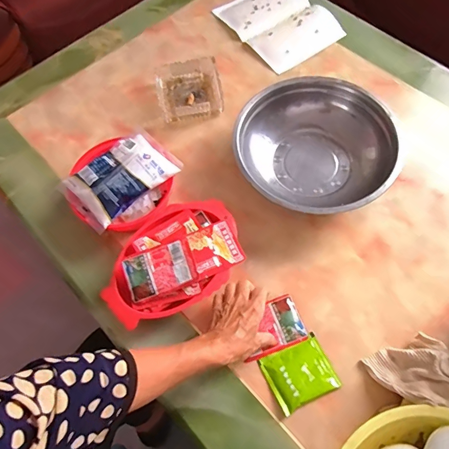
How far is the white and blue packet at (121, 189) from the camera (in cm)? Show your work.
Edge pixels: (158, 144), (83, 219)
True size ≈ 16.8 cm
Size in pixels = √((158 − 83)² + (219 − 144)²) = 106 px
Focal length ≈ 400 px
Distance = focal length × true size ÷ size in pixels = 400 × 16.8 ÷ 106 = 63.4 cm
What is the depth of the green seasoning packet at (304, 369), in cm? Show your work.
Edge pixels: (270, 390), (328, 358)
True size ≈ 8.9 cm
Size in pixels = √((328 − 270)² + (390 − 358)²) = 66 px
Distance = focal length × true size ÷ size in pixels = 400 × 8.9 ÷ 66 = 53.9 cm
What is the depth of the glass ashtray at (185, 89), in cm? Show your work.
Edge pixels: (156, 95), (220, 83)
True size ≈ 12.6 cm
Size in pixels = √((220 − 156)² + (95 − 83)²) = 65 px
Distance = focal length × true size ÷ size in pixels = 400 × 12.6 ÷ 65 = 77.5 cm
